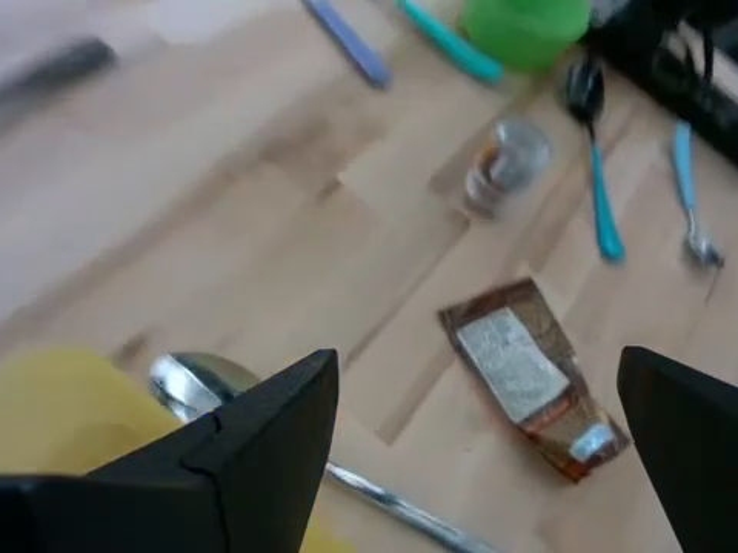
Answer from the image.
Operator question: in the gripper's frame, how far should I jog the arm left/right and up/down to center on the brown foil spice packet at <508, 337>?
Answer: 1.4 inches right, 3.2 inches down
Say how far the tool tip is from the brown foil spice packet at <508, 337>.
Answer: 8.0 inches
